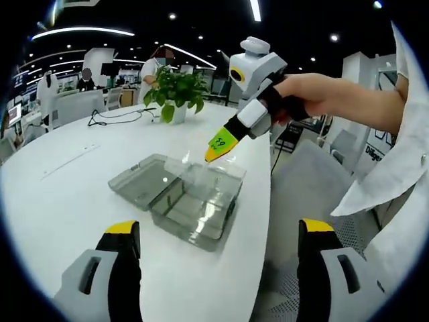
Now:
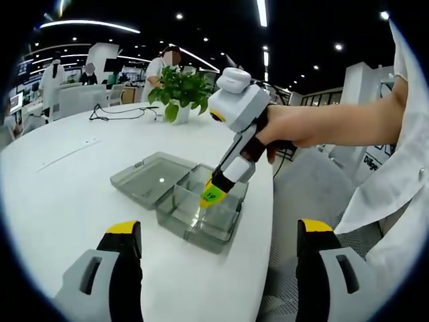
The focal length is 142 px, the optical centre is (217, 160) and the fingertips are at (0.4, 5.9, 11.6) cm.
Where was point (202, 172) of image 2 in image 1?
[196, 171]
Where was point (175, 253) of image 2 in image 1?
[172, 253]
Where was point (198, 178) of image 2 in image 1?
[192, 177]
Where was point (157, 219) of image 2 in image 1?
[153, 220]
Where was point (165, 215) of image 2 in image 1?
[160, 215]
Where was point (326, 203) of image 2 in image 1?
[323, 195]
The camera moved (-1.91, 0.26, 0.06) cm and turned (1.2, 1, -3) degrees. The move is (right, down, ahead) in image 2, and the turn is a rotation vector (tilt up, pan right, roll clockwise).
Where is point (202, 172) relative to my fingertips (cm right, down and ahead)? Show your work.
In image 1: (196, 171)
Lens distortion: small
With the camera's turn undone = (196, 171) rotated by (-1.2, -1, 3) degrees = (193, 173)
Shift in x = 193 - 202 = -9 px, too small to triangulate
Depth ≈ 31.8 cm
Right of the camera ≈ -3.5 cm
Down from the camera ≈ 2.6 cm
Offset = (right, down, depth) - fingertips = (-3.5, 2.6, 31.8) - (0.4, 5.9, 11.6) = (-3.9, -3.3, 20.2) cm
Between the fingers? no
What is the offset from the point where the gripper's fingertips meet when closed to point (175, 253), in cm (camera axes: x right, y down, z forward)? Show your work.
In image 1: (172, 253)
Lens distortion: too large to triangulate
Depth ≈ 16.4 cm
Right of the camera ≈ -6.0 cm
Down from the camera ≈ 13.4 cm
Offset = (right, down, depth) - fingertips = (-6.0, 13.4, 16.4) - (0.4, 5.9, 11.6) = (-6.4, 7.5, 4.8) cm
Between the fingers? no
